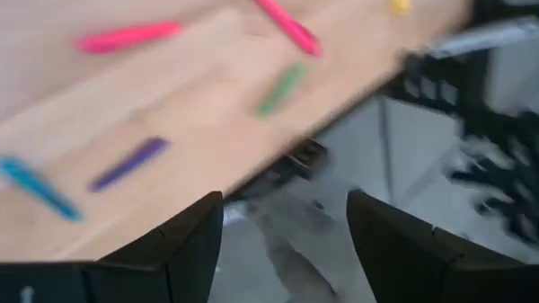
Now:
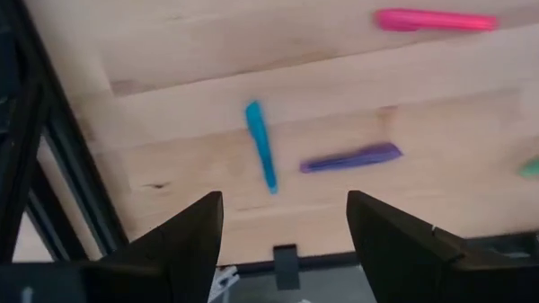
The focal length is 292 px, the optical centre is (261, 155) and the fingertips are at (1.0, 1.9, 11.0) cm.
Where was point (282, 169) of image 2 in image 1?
[74, 197]
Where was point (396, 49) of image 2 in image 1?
[116, 66]
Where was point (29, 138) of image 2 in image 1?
out of view
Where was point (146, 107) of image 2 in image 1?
out of view
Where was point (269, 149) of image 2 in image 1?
[49, 188]
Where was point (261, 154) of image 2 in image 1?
[46, 194]
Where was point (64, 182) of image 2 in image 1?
out of view
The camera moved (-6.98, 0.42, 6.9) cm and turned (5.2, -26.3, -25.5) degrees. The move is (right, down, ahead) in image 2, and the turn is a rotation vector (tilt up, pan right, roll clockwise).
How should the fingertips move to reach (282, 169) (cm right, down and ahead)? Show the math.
In image 1: (74, 197)
Lens distortion: small
With the camera's turn undone = (74, 197) rotated by (-5.2, 26.3, 25.5) degrees = (219, 170)
Shift in x = 219 - 282 = -63 px
Pixels from centre = 219 - 261 = -42 px
Depth = (focal length * move right - pixels from centre * move ahead) / shift = (292 * (-6.98) - (-42) * 6.9) / (-63) = (-2038.16 - (-289.8)) / (-63) = -1748.36 / (-63) = 27.8 cm
Right of the camera = (x - centre x) * depth / focal length = (282 - 261) * 27.8 / 292 = 2.0 cm
Down from the camera = (y - centre y) * depth / focal length = (169 - 155) * 27.8 / 292 = 1.3 cm
From the fingertips = (right, down, depth) - fingertips = (2.0, 1.3, 27.8) - (1.0, 1.9, 11.0) = (1.0, -0.6, 16.8) cm
Between the fingers? no
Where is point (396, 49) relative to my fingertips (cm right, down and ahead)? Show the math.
In image 1: (116, 66)
Lens distortion: small
With the camera's turn undone = (116, 66) rotated by (-5.2, 26.3, 25.5) degrees = (298, 80)
Shift in x = 298 - 396 = -98 px
Pixels from centre = 298 - 261 = 37 px
Depth = (focal length * move right - pixels from centre * move ahead) / shift = (292 * (-6.98) - 37 * 6.9) / (-98) = (-2038.16 - 255.3) / (-98) = -2293.46 / (-98) = 23.4 cm
Right of the camera ≈ 11.0 cm
Down from the camera ≈ -8.6 cm
From the fingertips = (right, down, depth) - fingertips = (11.0, -8.6, 23.4) - (1.0, 1.9, 11.0) = (10.0, -10.5, 12.4) cm
Between the fingers? no
